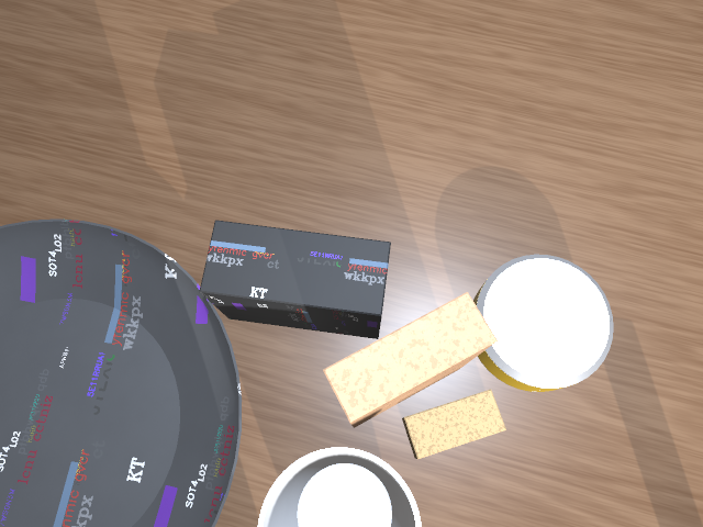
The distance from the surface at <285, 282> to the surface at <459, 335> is 10 cm.
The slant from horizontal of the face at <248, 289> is 0 degrees.
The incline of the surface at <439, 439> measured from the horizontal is 0 degrees.
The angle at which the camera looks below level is 73 degrees.
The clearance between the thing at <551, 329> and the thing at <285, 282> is 6 cm.
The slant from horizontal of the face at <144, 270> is 35 degrees.
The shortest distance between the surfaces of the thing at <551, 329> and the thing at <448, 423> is 1 cm.
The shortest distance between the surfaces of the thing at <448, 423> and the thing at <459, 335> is 1 cm.
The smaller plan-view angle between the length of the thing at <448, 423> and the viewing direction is 76 degrees.
